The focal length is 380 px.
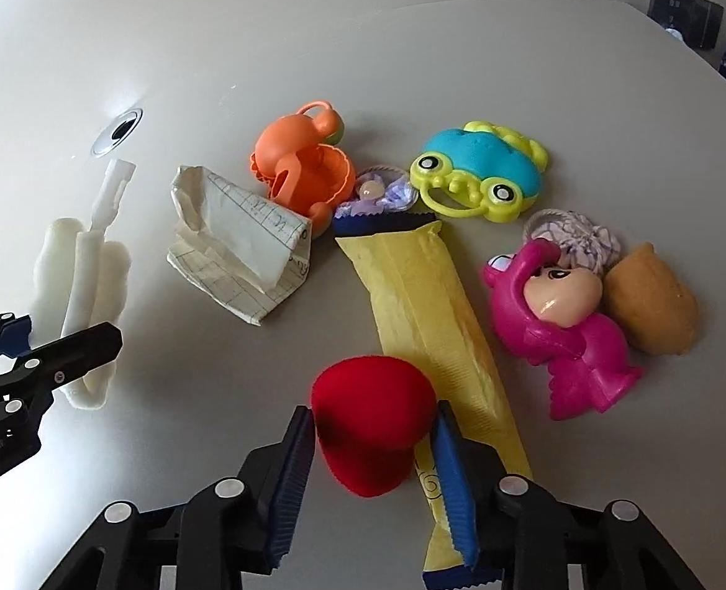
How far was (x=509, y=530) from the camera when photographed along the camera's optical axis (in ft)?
0.206

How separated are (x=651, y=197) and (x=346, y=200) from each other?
156 millimetres

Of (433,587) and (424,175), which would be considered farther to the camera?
(424,175)

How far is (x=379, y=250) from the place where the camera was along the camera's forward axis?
0.466 ft

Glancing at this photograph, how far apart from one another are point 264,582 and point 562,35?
405mm

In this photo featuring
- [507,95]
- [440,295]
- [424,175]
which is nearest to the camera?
[440,295]

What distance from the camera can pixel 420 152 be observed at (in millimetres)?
187

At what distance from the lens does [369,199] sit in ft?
0.521

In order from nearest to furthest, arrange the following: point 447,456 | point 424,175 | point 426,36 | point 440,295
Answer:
point 447,456, point 440,295, point 424,175, point 426,36

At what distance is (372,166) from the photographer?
18.3 cm

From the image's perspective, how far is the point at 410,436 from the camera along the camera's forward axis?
0.337 ft

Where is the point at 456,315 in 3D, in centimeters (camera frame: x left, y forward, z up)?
(-3.1, 12.6, -0.7)

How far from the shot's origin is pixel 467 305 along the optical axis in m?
0.132

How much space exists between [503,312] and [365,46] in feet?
0.799

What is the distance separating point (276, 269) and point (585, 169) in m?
0.159

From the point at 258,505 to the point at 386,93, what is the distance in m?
0.228

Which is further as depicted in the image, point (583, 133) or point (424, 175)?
point (583, 133)

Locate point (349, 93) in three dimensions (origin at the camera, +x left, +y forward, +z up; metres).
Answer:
(0.009, 0.223, 0.131)

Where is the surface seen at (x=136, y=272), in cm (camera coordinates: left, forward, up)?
(12.9, 19.1, 1.4)

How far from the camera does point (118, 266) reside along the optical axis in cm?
13.2

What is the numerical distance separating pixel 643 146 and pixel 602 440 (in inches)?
6.67

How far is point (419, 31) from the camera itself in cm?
25.2

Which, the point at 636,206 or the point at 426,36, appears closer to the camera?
the point at 636,206
